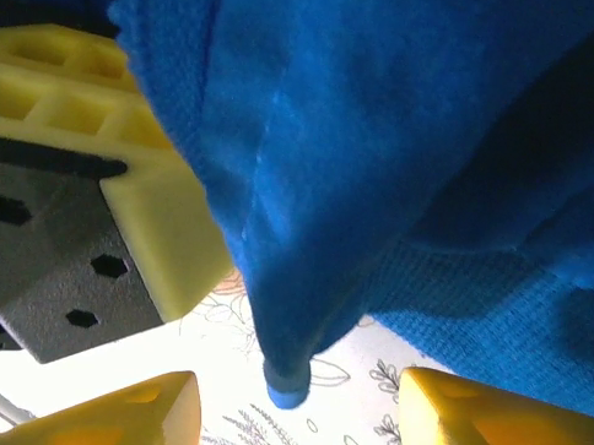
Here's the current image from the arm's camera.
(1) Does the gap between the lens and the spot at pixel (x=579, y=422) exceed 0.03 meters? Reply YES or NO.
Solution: YES
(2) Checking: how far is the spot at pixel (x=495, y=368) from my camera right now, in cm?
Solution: approximately 10.2 centimeters
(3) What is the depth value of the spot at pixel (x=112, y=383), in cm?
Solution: approximately 18.1 centimeters
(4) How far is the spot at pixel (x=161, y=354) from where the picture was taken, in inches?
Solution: approximately 6.5 inches
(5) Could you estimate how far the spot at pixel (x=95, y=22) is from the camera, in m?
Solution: approximately 0.101 meters
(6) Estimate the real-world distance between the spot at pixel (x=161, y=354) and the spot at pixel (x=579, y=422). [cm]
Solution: approximately 13.1 centimeters
